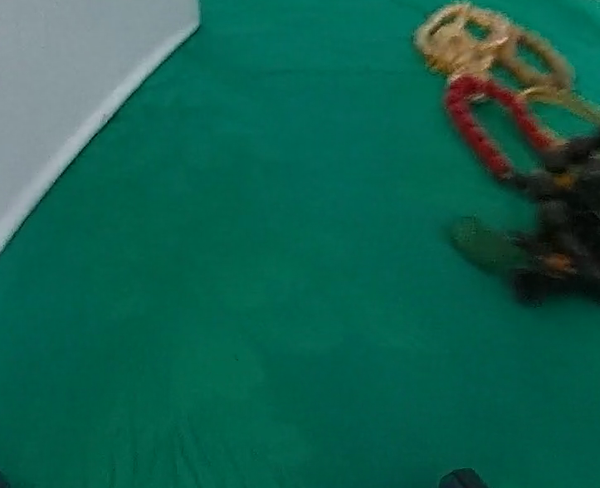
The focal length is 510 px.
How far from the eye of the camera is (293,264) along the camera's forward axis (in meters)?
0.152

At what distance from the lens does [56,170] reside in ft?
0.564

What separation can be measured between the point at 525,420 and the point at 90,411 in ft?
0.369

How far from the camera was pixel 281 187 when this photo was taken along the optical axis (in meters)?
0.176

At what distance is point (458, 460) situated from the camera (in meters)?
0.112

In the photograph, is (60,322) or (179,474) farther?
(60,322)

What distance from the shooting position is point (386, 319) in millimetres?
140

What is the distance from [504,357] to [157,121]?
158 millimetres

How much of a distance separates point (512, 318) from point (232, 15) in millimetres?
241

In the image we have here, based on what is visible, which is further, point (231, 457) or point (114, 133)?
point (114, 133)

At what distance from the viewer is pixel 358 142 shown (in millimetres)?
199

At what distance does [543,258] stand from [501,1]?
306 mm

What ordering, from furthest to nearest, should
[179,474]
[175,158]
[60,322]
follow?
[175,158] > [60,322] > [179,474]

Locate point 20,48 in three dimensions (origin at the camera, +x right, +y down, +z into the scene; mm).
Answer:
(-83, -64, 134)

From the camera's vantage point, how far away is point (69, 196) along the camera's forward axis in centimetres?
16.8

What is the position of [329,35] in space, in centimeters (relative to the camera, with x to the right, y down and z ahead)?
(2.0, -11.9, 27.5)

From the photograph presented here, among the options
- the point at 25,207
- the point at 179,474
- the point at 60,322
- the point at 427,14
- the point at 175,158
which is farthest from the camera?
the point at 427,14

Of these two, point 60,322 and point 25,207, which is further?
point 25,207

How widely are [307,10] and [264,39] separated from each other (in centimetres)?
5.8

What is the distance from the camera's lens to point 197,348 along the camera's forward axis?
0.128 meters

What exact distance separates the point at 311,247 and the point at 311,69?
12.2 centimetres

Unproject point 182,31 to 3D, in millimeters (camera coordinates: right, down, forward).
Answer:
(-57, -113, 247)

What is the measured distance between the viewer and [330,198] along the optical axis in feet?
0.569
